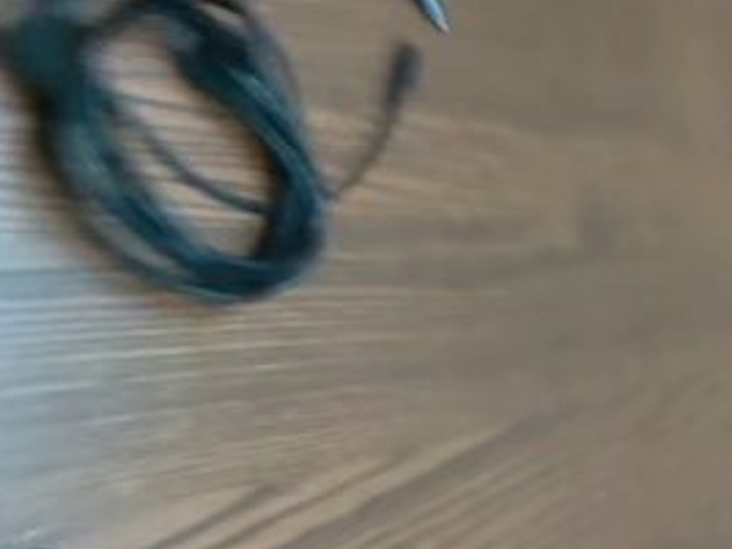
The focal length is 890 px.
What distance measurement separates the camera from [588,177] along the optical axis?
54.6 centimetres

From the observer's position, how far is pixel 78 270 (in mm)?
329

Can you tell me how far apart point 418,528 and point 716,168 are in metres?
0.402

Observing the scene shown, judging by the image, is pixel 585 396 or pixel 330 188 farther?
pixel 585 396

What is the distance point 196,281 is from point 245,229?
0.042m

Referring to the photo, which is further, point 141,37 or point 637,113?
point 637,113

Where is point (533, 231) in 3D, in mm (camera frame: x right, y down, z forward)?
(96, -24, 502)

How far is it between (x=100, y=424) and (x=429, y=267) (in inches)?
7.17

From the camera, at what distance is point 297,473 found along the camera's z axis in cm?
37.1

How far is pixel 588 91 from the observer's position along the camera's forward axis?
1.851 feet

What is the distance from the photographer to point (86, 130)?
0.314m

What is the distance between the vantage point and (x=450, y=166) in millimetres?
467

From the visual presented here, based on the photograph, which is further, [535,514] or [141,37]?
[535,514]

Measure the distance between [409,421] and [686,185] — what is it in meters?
0.324

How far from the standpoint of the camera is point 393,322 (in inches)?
16.56

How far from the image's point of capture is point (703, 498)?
1.859ft

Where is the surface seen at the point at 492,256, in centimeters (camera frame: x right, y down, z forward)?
(6.8, -0.9, 47.5)
